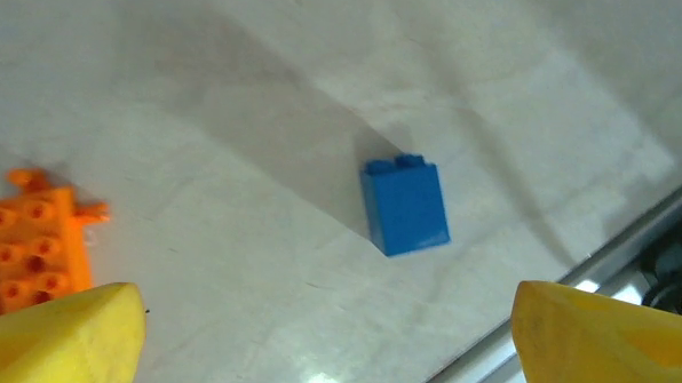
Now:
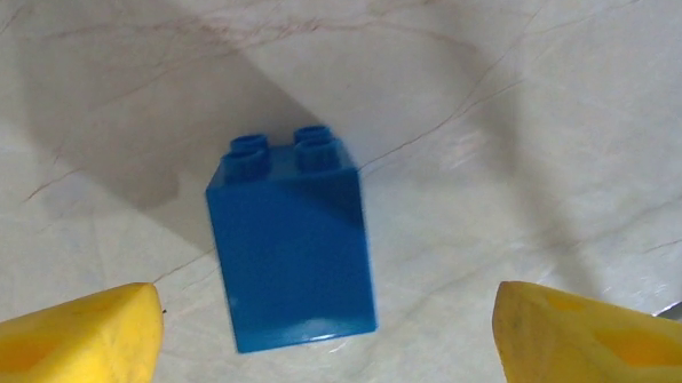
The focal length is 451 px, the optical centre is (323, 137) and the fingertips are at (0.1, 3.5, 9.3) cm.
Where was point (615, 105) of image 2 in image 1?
[546, 137]
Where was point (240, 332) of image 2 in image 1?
[389, 245]
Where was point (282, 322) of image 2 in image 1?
[407, 241]
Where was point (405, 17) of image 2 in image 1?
[440, 101]
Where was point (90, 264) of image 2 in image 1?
[287, 236]
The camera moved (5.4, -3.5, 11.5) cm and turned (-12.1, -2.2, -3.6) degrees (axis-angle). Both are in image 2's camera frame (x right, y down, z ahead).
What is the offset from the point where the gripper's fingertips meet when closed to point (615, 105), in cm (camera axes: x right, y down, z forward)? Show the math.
In image 1: (546, 137)
Lens distortion: small
Without the rotation = (546, 137) rotated by (12.1, 2.2, 3.6) degrees = (575, 55)
Disparity in y = 55 - 105 = -50 px
Pixels from centre = 55 - 137 = -82 px
Depth = (focal length * move down - pixels from centre * move ahead) / disparity = (451 * (-3.5) - (-82) * 11.5) / (-50) = (-1578.5 - (-943)) / (-50) = -635.5 / (-50) = 12.7 cm
Right of the camera = (x - centre x) * depth / focal length = (615 - 323) * 12.7 / 451 = 8.2 cm
Down from the camera = (y - centre y) * depth / focal length = (105 - 137) * 12.7 / 451 = -0.9 cm
Offset = (right, down, depth) - fingertips = (8.2, -0.9, 12.7) - (0.1, 3.5, 9.3) = (8.1, -4.4, 3.4) cm
Would closing now pinch that exact spot? no
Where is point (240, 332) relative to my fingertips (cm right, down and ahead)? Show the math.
In image 1: (389, 245)
Lens distortion: small
Without the rotation = (389, 245) rotated by (12.1, 2.2, 3.6) degrees = (401, 153)
Disparity in y = 153 - 332 = -179 px
Pixels from centre = 153 - 137 = 16 px
Depth = (focal length * move down - pixels from centre * move ahead) / disparity = (451 * (-3.5) - 16 * 11.5) / (-179) = (-1578.5 - 184) / (-179) = -1762.5 / (-179) = 9.8 cm
Right of the camera = (x - centre x) * depth / focal length = (240 - 323) * 9.8 / 451 = -1.8 cm
Down from the camera = (y - centre y) * depth / focal length = (332 - 137) * 9.8 / 451 = 4.2 cm
Offset = (right, down, depth) - fingertips = (-1.8, 4.2, 9.8) - (0.1, 3.5, 9.3) = (-1.9, 0.7, 0.5) cm
Would closing now pinch that exact spot? yes
